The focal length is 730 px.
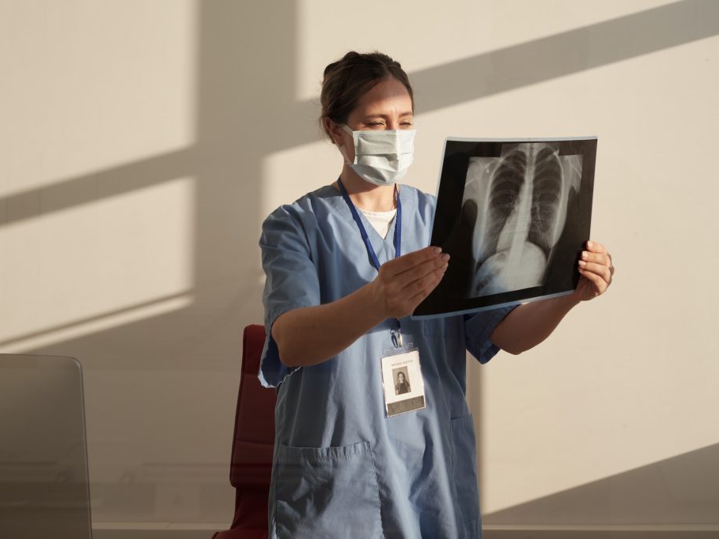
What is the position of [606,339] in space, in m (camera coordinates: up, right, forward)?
(-0.21, 0.76, 2.25)

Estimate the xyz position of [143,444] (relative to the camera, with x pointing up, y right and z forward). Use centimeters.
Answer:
(-51, -63, 209)

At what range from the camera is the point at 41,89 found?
1.96 metres

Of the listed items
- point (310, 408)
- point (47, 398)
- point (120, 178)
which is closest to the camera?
point (310, 408)

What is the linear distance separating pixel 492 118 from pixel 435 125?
17cm

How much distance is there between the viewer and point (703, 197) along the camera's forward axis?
2247 mm

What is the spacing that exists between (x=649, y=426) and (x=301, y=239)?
61.1 inches

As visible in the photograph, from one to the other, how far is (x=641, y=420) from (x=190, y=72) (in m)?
1.71

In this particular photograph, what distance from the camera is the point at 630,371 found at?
2.26 meters

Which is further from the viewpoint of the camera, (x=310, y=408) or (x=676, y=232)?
(x=676, y=232)

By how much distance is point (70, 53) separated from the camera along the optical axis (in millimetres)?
1966

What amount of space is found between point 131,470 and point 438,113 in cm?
138

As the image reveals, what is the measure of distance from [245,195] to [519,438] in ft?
3.67

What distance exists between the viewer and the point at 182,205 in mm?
2038

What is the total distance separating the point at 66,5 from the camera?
6.44 ft

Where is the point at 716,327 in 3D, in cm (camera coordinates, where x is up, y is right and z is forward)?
(-18, 111, 228)

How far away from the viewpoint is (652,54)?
2.19m

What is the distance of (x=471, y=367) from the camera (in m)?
2.25

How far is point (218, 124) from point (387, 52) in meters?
0.53

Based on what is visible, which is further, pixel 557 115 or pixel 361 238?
pixel 557 115

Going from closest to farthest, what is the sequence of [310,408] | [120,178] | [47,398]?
[310,408] → [47,398] → [120,178]

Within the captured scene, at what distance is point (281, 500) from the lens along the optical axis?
124 cm
